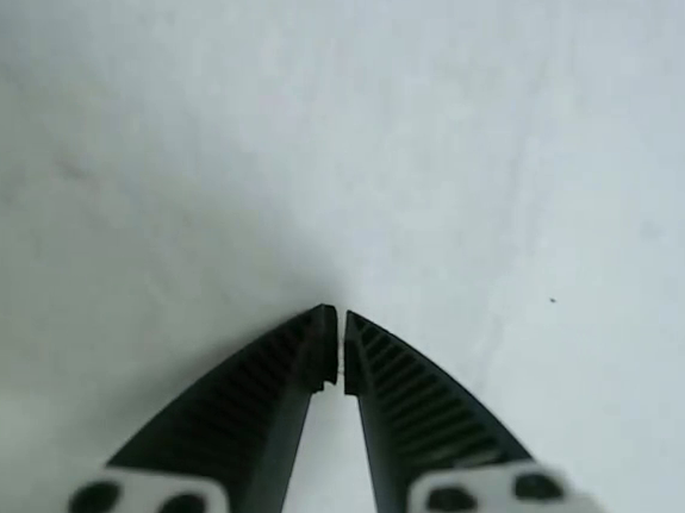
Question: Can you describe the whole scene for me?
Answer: Two dark, tapered gripper fingers reach in from the bottom of the view, their tips nearly touching. Behind them is a pale, mostly bare surface with faint smudges, a soft shadow on the left and a tiny dark speck on the right.

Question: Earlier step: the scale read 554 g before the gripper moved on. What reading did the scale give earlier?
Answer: 554 g

Question: The point near <330, 105> is how far from the camera? (in centimeters) Just the number.
Answer: 11.8

Question: Depth to the point at <109, 275>, please. (in centimeters) Just the number.
Answer: 11.5

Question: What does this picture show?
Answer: It shows a nearly closed, dark two-fingered gripper in front of a plain, whitish surface.

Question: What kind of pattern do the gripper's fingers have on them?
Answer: Rows of parallel ridges

